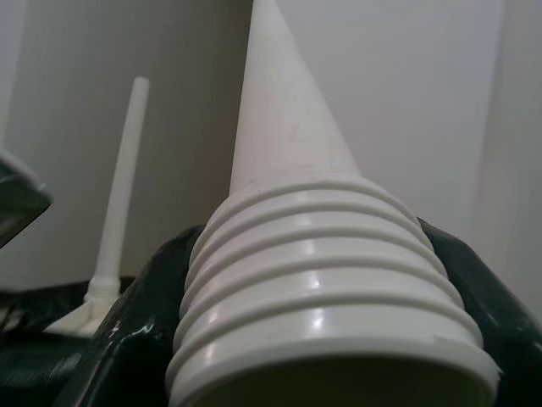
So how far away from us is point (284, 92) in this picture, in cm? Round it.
9 centimeters

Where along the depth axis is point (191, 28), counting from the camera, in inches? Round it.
32 inches

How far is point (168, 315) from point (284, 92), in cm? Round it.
6 centimeters

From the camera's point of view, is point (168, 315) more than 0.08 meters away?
No

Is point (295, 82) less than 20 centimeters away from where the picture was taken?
Yes

